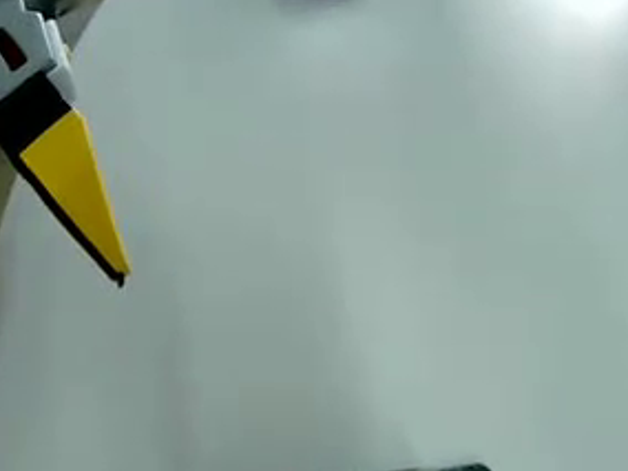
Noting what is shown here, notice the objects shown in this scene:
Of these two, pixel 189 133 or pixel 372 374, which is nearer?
pixel 372 374

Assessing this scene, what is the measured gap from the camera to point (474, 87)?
1.065 ft

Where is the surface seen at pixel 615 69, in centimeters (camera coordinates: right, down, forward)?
(25.9, -16.8, 34.4)

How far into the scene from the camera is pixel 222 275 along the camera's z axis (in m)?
0.25

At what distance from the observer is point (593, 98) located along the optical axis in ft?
1.04

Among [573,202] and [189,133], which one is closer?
[573,202]

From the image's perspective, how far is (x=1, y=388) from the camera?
0.741ft

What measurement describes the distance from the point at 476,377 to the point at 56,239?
0.27 m

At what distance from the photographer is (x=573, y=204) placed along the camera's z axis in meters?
0.26

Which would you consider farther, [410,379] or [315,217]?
[315,217]

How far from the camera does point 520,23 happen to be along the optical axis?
386mm

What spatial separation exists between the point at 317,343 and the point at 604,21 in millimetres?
461

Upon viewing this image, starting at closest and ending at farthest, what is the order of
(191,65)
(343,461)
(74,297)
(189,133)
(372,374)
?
(343,461) < (372,374) < (74,297) < (189,133) < (191,65)

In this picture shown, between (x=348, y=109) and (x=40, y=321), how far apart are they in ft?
0.78

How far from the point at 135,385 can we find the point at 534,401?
196 millimetres

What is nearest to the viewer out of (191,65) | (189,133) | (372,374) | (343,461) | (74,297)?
(343,461)

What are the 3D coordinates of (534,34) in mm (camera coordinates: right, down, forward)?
(191, -198, 374)

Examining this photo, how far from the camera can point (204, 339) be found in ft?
0.75

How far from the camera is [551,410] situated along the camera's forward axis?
18.7cm

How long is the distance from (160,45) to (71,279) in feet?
0.84

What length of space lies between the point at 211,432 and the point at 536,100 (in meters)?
0.31

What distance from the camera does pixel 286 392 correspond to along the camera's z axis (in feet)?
0.68

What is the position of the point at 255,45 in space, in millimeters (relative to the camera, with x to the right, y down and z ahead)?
(-53, -166, 382)
